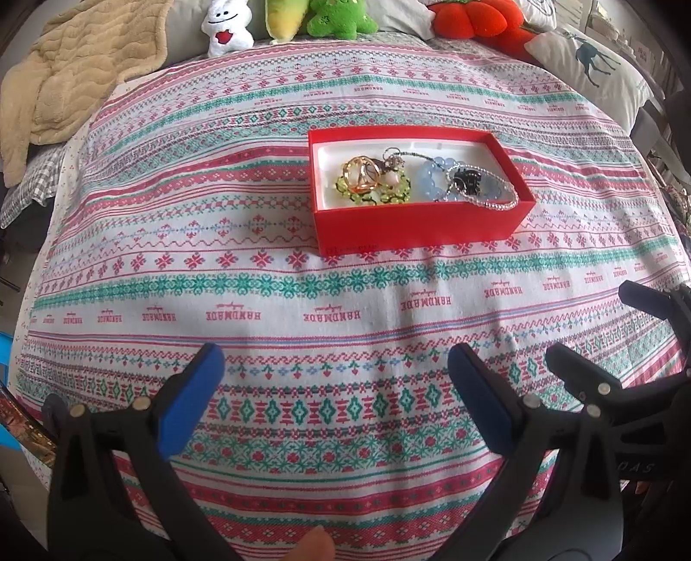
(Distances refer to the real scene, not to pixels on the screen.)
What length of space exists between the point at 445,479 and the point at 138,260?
0.293 meters

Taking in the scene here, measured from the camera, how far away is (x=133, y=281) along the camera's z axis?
0.182 m

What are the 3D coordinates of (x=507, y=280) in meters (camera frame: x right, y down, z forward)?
(0.148, 0.008, 0.192)

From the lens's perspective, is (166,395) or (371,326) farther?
(371,326)

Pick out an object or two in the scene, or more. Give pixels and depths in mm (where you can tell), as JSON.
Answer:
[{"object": "pale blue bead bracelet", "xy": [432, 179]}, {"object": "patterned cloth", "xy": [268, 302], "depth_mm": 188}, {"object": "clear bead strand", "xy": [496, 202]}, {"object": "green bead bracelet", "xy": [378, 193]}, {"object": "box", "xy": [421, 225], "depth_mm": 186}]

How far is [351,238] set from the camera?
194mm

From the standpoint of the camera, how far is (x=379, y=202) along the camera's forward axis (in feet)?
0.628

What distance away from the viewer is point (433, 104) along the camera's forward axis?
0.308 m

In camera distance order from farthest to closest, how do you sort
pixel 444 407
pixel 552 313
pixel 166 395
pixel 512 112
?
pixel 512 112 > pixel 552 313 > pixel 444 407 > pixel 166 395

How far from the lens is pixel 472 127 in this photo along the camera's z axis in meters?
0.285

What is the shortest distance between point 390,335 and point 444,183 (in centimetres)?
12.4

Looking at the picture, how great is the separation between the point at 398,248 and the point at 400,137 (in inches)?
4.05

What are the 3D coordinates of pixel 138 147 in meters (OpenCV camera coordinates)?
(-0.281, -0.179, 0.274)

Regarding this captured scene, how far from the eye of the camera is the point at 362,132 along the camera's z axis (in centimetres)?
20.9

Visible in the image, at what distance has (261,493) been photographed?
4.72 inches

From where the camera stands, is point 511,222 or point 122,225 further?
point 122,225

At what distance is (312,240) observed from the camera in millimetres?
217

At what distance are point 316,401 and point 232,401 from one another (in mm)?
59
